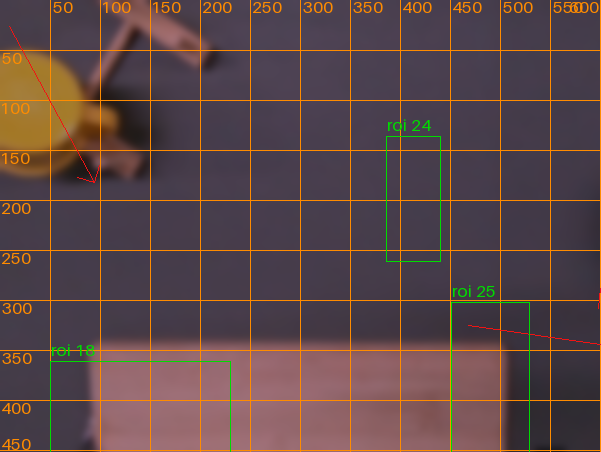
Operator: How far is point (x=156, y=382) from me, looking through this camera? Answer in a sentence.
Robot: That's 58.7 centimeters.
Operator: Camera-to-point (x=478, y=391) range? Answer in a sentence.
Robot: Point (x=478, y=391) sits about 55.3 centimeters away.
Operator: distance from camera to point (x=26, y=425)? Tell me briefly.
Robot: Looks like 61.9 centimeters.
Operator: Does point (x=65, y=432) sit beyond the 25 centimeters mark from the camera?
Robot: Yep.
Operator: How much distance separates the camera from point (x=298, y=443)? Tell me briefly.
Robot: Depth: 57.9 centimeters.
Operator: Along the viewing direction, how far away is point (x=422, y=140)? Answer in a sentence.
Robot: It's about 54.9 centimeters away.
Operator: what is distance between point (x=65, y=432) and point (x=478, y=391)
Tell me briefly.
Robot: Around 34.2 centimeters.
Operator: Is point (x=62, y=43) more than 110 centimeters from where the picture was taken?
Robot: Nope.
